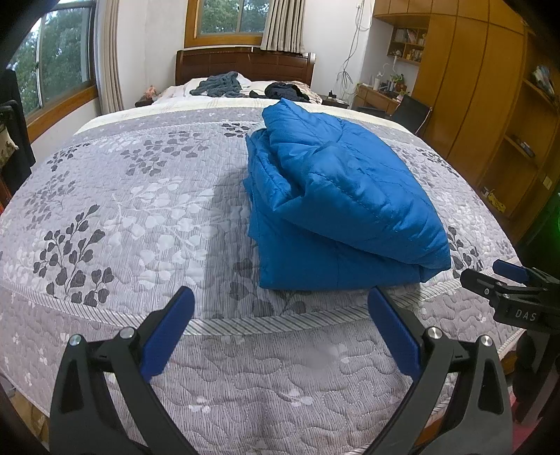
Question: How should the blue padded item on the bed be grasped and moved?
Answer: It should be gripped gently by an edge and moved slowly so that its layers do not shift or snag.

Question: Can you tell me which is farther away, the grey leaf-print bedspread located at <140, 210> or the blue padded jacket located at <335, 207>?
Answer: grey leaf-print bedspread

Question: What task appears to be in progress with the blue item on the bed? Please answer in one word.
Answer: Folding

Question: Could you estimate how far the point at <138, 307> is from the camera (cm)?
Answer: 17.5

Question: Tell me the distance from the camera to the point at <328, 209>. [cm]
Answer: 13.3

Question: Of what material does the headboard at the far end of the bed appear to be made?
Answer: Dark brown wood

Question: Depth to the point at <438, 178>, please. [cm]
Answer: 46.8

